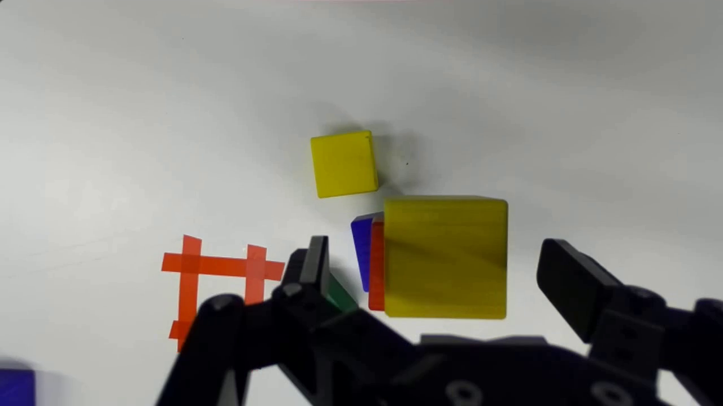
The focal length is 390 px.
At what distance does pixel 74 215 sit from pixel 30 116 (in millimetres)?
105

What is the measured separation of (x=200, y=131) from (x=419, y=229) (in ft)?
0.921

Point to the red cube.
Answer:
(377, 270)

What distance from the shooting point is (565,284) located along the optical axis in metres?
0.142

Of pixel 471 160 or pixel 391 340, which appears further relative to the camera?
pixel 471 160

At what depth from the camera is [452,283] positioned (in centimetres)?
15.8

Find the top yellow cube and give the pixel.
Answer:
(446, 259)

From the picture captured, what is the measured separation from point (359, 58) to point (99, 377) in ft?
1.314

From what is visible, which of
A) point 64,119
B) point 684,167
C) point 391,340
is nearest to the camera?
point 391,340

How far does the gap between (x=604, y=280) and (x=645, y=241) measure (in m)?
0.286

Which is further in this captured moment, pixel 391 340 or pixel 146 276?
pixel 146 276

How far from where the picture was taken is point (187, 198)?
368 mm

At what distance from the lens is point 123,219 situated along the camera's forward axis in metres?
0.373

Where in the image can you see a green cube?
(342, 294)

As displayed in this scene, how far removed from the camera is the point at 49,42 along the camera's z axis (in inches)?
14.53

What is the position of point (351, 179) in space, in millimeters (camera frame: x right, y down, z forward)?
(-3, -19, 308)

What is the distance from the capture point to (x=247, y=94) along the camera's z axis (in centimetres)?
36.0

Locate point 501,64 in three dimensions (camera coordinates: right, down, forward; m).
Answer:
(0.129, -0.123, 0.344)

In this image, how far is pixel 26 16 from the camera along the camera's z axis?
369 millimetres

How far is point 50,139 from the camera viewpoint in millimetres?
374
